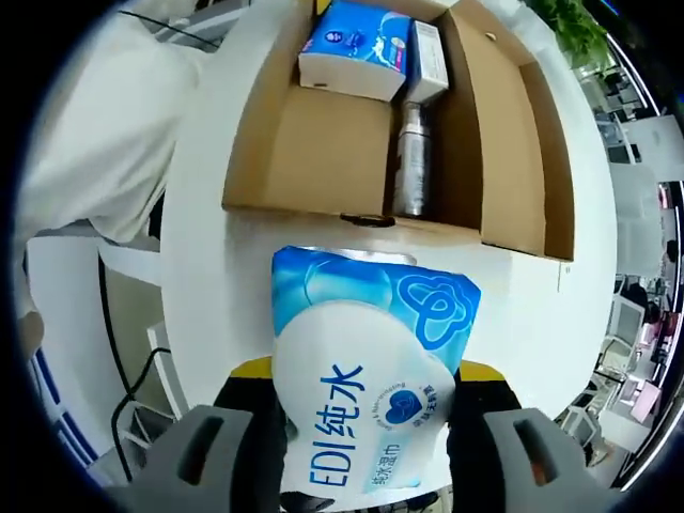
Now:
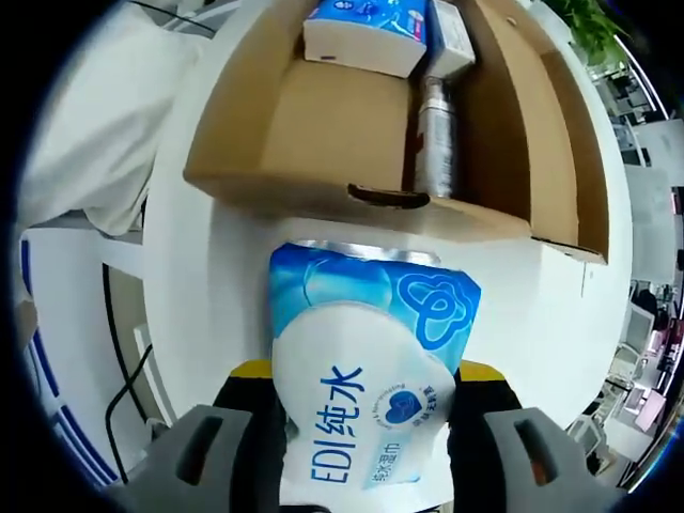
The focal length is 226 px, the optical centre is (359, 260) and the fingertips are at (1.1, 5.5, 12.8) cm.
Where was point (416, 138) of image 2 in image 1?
[396, 158]
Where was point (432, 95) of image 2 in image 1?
[410, 120]
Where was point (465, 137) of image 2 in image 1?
[438, 156]
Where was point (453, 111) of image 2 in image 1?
[428, 134]
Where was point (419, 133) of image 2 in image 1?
[398, 154]
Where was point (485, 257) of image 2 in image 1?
[458, 258]
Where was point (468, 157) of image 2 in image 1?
[440, 173]
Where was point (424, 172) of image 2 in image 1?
[401, 190]
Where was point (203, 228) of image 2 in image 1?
[218, 237]
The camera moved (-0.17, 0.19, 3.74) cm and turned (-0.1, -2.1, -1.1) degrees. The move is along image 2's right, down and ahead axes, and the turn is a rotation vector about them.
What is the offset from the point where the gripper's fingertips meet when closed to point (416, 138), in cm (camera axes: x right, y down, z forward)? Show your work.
Match in image 1: (396, 158)
Lens distortion: too large to triangulate
Estimated depth ≈ 15.6 cm
Right of the camera ≈ 4.5 cm
Down from the camera ≈ -9.7 cm
Offset = (right, down, depth) − fingertips = (4.5, -9.7, 15.6) − (1.1, 5.5, 12.8) = (3.4, -15.2, 2.8) cm
Between the fingers? no
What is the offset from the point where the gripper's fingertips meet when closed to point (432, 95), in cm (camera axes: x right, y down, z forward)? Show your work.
Match in image 1: (410, 120)
Lens distortion: too large to triangulate
Estimated depth ≈ 13.6 cm
Right of the camera ≈ 5.7 cm
Down from the camera ≈ -13.1 cm
Offset = (right, down, depth) − fingertips = (5.7, -13.1, 13.6) − (1.1, 5.5, 12.8) = (4.6, -18.6, 0.8) cm
Between the fingers? no
